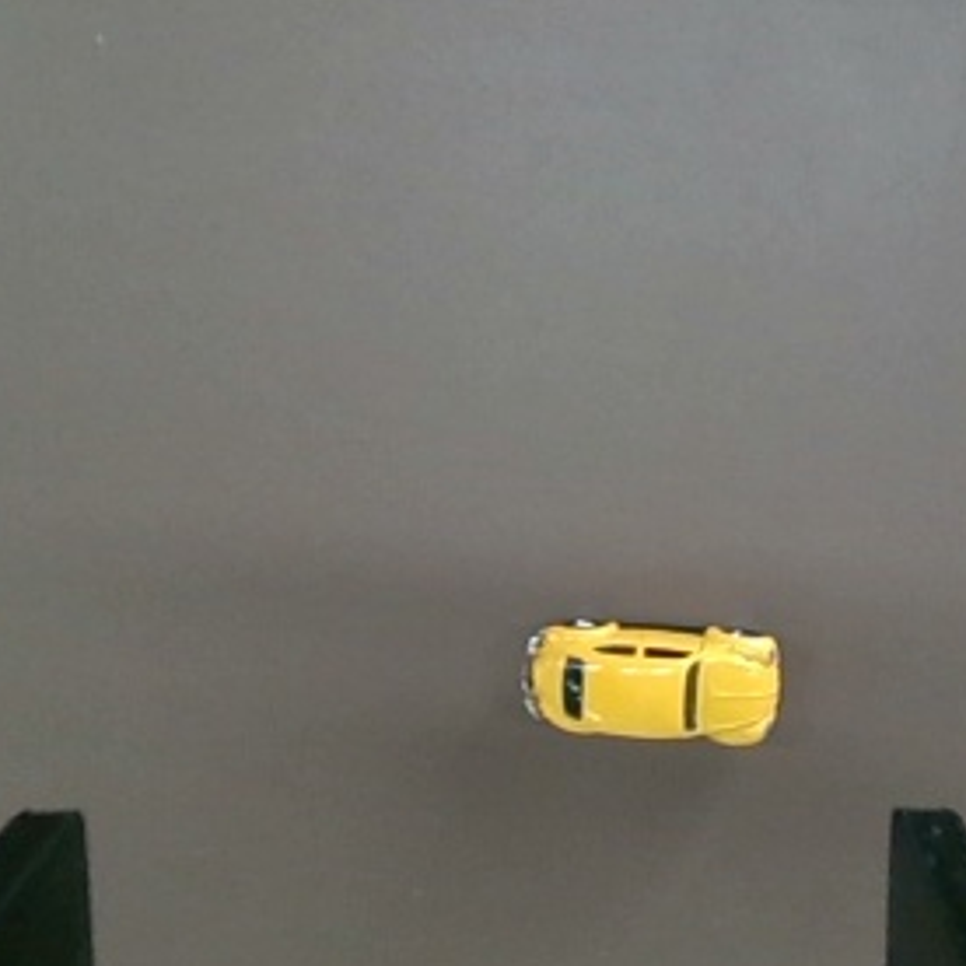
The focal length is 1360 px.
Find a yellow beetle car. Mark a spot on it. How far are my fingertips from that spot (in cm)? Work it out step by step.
Where the fingertips would meet: at (492, 839), depth ≈ 16.4 cm
Yellow beetle car: at (593, 677), depth ≈ 56.9 cm
Forward = object depth - fingertip depth = 56.9 - 16.4 = 40.5 cm
Right of the fingertips ≈ 1.7 cm
Down from the fingertips ≈ 8.5 cm
Total distance = √(forward² + right² + down²) = √(40.5² + 1.7² + 8.5²) = 41.4 cm
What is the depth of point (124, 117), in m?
0.609
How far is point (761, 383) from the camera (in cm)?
59.1
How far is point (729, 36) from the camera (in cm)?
58.6
